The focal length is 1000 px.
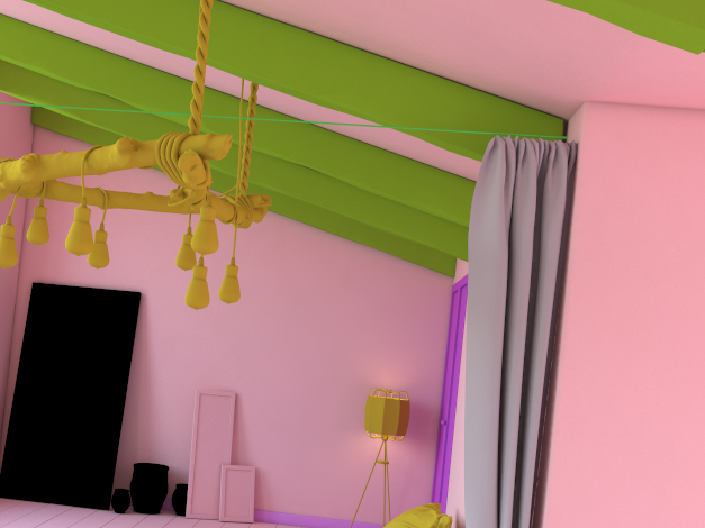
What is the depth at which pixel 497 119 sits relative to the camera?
14.7ft

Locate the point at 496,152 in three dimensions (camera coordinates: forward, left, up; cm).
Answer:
(423, -59, 46)

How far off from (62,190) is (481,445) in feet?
7.19

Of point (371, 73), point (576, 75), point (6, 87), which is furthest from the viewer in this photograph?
point (6, 87)

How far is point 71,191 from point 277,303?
5.70 metres

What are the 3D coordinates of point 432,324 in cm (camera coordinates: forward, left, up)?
(1011, -80, -61)

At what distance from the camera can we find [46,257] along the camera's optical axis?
33.6 feet

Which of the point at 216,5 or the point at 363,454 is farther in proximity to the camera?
the point at 363,454

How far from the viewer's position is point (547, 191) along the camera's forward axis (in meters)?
4.20

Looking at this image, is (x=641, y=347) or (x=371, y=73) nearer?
(x=641, y=347)

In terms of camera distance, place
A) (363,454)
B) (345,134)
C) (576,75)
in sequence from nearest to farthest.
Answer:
1. (576,75)
2. (345,134)
3. (363,454)

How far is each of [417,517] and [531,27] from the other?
4.02 m

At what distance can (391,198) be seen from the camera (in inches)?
259

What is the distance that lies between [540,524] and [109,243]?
23.2 feet

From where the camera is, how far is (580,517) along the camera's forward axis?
401cm

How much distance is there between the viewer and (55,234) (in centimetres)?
1026

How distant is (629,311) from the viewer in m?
4.08

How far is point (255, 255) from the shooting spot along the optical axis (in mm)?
10193

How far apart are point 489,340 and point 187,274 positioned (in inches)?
253

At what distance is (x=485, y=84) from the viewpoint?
4.42 m

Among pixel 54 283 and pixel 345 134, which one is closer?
pixel 345 134

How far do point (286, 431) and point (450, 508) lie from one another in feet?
8.39

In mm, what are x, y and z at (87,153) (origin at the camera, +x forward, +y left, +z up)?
(3563, 957, 401)
